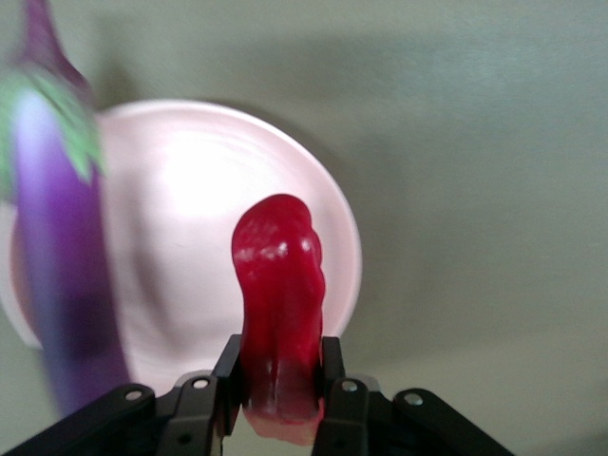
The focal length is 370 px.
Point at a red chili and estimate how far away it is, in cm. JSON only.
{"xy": [279, 304], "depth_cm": 11.9}
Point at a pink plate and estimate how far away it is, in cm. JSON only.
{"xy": [190, 237], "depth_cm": 22.7}
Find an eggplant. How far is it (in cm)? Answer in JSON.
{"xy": [53, 237], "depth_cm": 15.7}
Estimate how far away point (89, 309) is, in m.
0.173
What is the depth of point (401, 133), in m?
0.232
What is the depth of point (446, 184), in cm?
25.0
